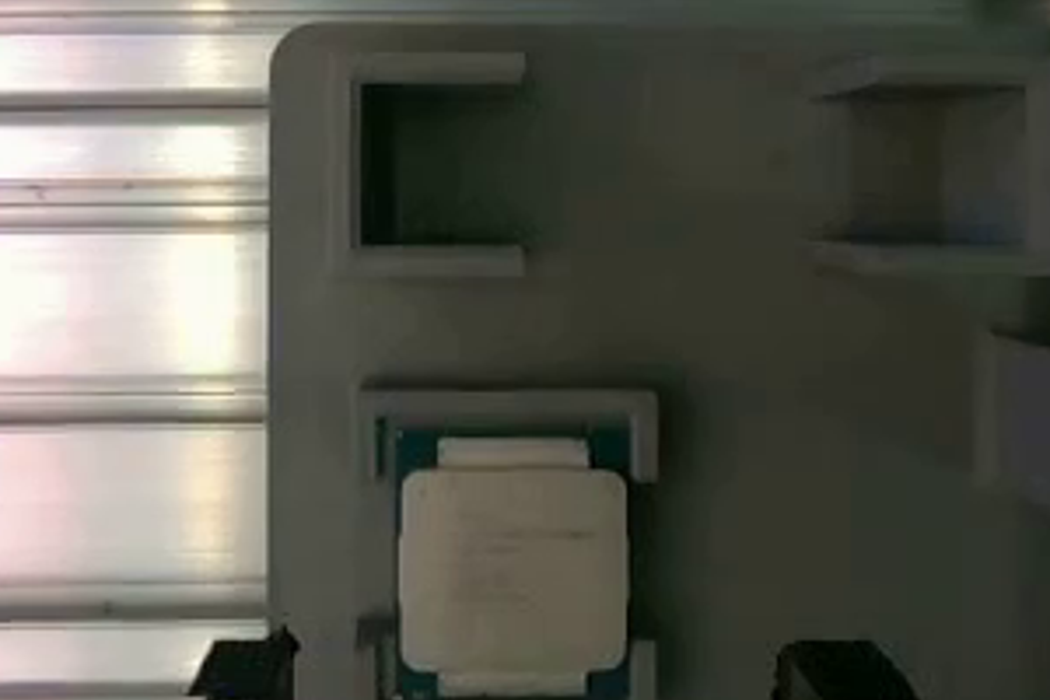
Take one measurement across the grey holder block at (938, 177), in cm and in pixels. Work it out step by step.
Actual size ≈ 3.8 cm
Edge pixels: (938, 57), (938, 274)
Size in the image = 274 − 57 = 217 px
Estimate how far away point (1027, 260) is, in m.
0.237
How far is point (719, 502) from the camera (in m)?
0.275
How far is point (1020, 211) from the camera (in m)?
0.242
